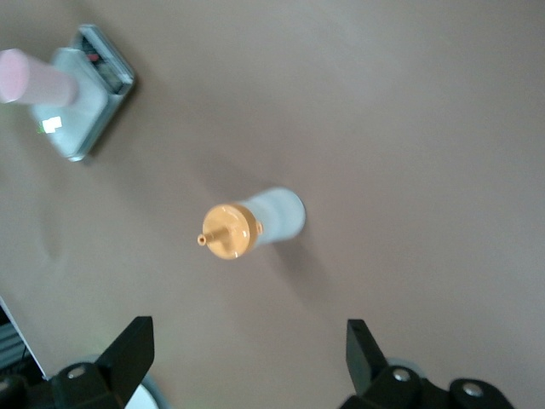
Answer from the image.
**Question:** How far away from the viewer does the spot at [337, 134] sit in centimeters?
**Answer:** Roughly 42 cm.

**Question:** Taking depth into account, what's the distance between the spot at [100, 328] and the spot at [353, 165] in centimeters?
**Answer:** Estimated: 57 cm.

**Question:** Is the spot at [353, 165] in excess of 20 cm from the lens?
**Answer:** Yes.

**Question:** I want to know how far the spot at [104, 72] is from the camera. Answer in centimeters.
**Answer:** Around 55 cm.

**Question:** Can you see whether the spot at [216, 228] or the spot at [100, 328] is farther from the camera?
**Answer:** That would be the spot at [100, 328].

